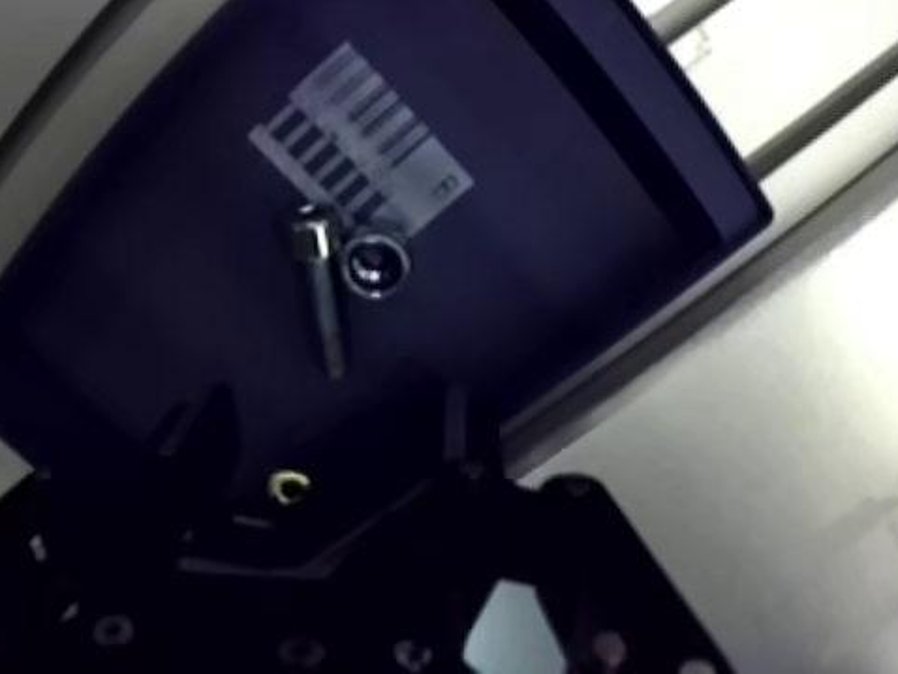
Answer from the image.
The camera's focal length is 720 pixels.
[request] Compared to 0.88 inches, is the white label at <346, 141> wider? Write 1 for yes and 0 for no.
[reply] 1
[request] How far does the camera sit from the white label at <346, 141>? Tell me briefly.
[reply] Close to 7.0 inches.
[request] Looking at this picture, how long is the white label at <346, 141>? Tell me briefly.
[reply] Approximately 2.0 inches.
